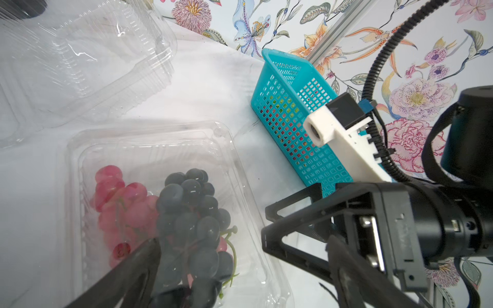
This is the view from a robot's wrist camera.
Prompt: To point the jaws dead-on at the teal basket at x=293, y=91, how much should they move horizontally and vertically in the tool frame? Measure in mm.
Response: right 82 millimeters; up 40 millimeters

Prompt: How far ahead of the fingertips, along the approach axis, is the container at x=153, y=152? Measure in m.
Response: about 0.126 meters

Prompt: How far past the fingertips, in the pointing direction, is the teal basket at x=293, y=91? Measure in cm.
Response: about 23.6 centimeters

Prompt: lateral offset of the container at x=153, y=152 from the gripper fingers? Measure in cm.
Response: left 11.2 centimeters

